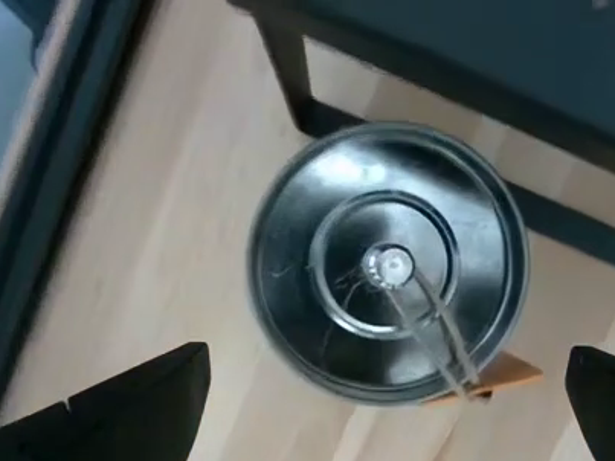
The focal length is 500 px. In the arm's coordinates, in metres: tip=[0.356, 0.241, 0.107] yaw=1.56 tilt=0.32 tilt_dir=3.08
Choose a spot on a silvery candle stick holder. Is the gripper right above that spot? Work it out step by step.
Silvery candle stick holder: pixel (388, 263)
Where the gripper would land: (375, 346)
Error right in the picture ≈ 0.003 m
Error up in the picture ≈ 0.023 m
Picture right, in the arm's axes = (cos(yaw), sin(yaw)) = (cos(1.56), sin(1.56)) = (0.011, 1.000)
Picture up, in the arm's axes = (-sin(yaw), cos(yaw)) = (-1.000, 0.011)
Move = error right · picture right + error up · picture up = 0.003 · (0.011, 1.000) + 0.023 · (-1.000, 0.011) = (-0.023, 0.003) m
Goal = tip + move = (0.356, 0.241) + (-0.023, 0.003) = (0.333, 0.244) m
Length of the move = √((-0.023)² + 0.003²) = 0.023 m
Lined up (within 0.02 m)? 0.023 ≥ 0.02, so no
